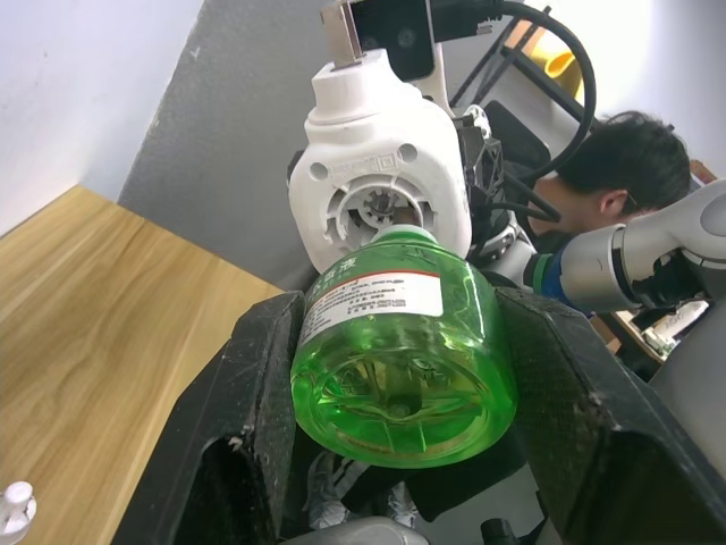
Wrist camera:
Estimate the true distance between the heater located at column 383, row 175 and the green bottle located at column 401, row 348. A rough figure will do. Roughly 7 centimetres in a straight line.
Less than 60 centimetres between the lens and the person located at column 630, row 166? no
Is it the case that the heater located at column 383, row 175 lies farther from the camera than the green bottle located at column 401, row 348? yes
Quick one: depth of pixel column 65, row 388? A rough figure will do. I'd estimate 34 centimetres.
